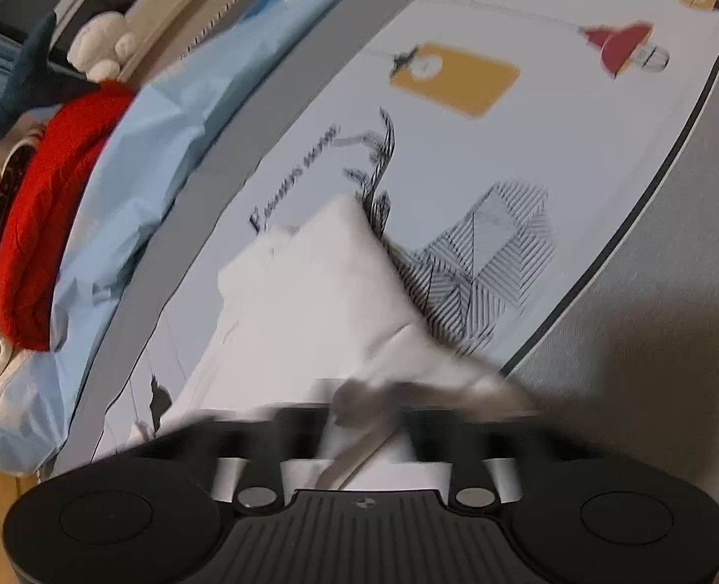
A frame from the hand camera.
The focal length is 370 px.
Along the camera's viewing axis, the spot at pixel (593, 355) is 15.4 cm out.
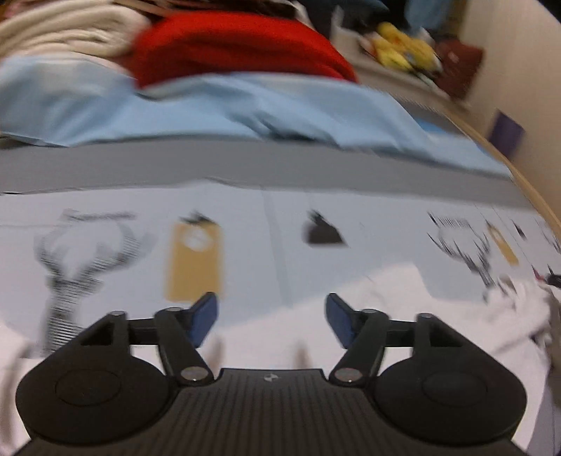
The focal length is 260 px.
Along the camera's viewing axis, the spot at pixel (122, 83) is 45.4 cm out.
